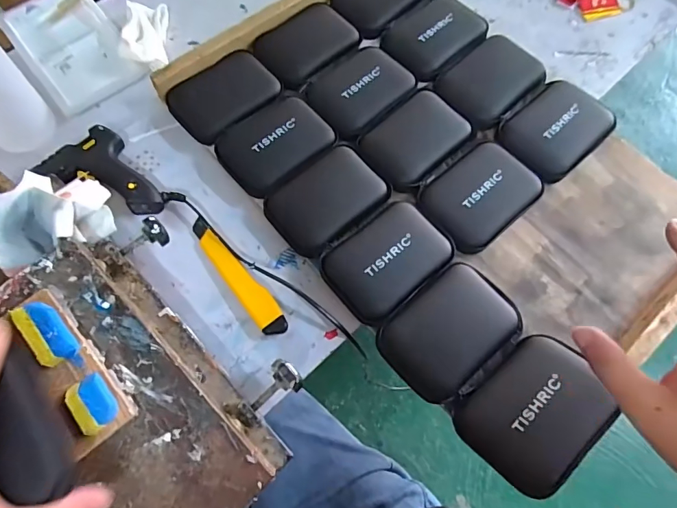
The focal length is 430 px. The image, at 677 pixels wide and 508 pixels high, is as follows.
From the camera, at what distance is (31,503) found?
266mm

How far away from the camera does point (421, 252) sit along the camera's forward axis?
0.46 m

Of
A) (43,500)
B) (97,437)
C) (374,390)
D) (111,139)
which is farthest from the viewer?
(374,390)

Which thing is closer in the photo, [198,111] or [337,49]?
[198,111]

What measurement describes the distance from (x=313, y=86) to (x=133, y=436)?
1.439 feet

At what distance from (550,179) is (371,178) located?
0.21m

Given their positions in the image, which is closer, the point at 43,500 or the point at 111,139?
the point at 43,500

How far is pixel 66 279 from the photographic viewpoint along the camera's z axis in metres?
0.38

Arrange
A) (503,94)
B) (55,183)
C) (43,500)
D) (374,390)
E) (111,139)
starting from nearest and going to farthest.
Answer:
(43,500) → (55,183) → (111,139) → (503,94) → (374,390)

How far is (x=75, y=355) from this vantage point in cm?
34.4

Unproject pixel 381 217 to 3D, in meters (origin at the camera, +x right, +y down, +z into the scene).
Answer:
(0.047, -0.040, 0.476)

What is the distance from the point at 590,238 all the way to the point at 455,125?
0.20 metres

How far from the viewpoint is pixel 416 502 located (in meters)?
0.46

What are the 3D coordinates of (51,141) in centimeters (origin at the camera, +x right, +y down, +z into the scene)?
(-37.7, -14.8, 53.2)

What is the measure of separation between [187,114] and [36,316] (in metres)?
0.29

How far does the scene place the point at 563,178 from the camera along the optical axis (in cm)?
53.1

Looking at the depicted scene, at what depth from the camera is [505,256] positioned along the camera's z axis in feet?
1.62

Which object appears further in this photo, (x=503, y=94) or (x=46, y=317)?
(x=503, y=94)

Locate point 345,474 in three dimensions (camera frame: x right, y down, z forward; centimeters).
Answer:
(0.6, 22.6, 43.7)

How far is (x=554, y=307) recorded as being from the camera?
1.548ft

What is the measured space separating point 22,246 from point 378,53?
481 mm

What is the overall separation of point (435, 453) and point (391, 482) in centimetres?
64.0

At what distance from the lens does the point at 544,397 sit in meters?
0.40
